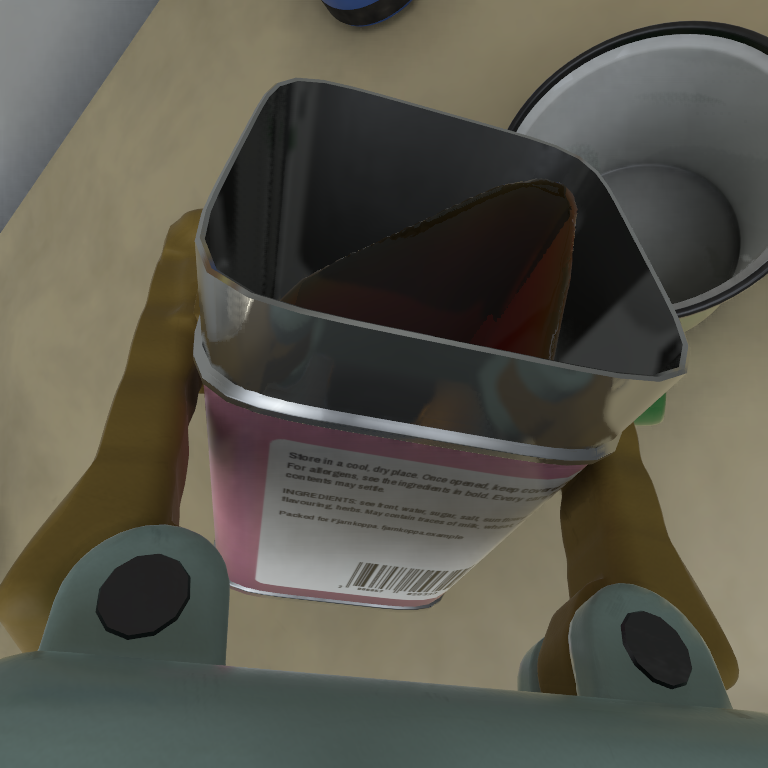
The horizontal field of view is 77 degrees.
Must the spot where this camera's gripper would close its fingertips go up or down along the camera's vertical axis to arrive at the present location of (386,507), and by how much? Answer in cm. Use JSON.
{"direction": "down", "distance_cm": 4.7}

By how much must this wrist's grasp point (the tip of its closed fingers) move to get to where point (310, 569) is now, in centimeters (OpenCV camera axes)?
(-2.1, 7.0, -1.1)

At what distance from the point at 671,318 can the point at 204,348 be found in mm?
73

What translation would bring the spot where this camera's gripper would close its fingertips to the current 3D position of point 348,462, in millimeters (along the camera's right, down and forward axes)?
(-8, 36, -52)

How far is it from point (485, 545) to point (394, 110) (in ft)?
0.33

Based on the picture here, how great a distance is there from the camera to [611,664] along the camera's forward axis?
0.06 metres

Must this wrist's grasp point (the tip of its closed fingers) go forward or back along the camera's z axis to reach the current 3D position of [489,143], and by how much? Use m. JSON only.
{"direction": "back", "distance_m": 0.023}

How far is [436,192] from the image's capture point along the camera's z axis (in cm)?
12.1

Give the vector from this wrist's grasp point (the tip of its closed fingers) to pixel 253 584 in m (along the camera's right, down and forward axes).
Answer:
(-0.039, 0.079, 0.001)

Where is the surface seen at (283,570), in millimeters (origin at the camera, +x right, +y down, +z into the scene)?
(-26, 48, 124)

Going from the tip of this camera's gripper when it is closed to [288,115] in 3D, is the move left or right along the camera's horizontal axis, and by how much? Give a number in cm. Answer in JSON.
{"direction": "left", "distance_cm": 2.3}

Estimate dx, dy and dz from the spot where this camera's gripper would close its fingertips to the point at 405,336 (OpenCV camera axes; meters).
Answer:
(0.000, 0.017, -0.075)

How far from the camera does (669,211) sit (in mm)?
204

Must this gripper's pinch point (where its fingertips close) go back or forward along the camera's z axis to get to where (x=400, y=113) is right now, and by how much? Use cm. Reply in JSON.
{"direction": "back", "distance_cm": 2.7}

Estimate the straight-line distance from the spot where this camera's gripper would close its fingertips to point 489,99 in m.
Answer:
0.17

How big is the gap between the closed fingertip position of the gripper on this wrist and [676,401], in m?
0.14

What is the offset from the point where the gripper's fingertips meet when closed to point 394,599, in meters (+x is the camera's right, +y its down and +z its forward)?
(0.001, 0.085, 0.005)

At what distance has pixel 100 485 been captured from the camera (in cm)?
6.4

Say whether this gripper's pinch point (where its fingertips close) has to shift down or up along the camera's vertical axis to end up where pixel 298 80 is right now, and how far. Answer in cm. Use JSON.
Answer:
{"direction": "up", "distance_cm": 4.0}

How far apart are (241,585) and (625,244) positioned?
13.0 centimetres
